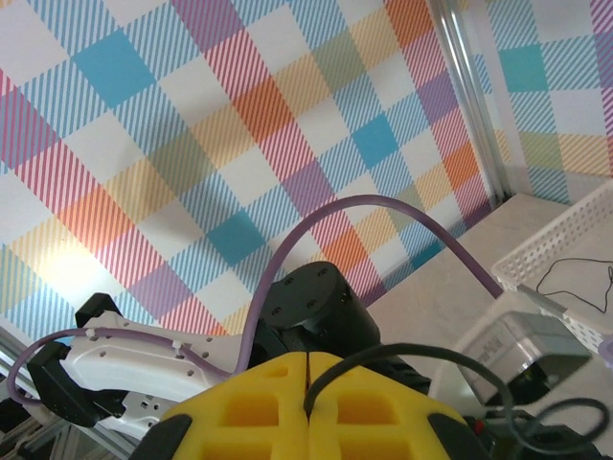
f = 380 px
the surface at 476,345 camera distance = 183 mm.
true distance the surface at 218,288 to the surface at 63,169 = 341 mm.
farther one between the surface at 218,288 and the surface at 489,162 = The surface at 489,162.
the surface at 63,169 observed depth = 598 mm.
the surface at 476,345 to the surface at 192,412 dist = 159 mm.
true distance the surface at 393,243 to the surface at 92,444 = 861 mm.
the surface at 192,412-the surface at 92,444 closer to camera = The surface at 192,412.
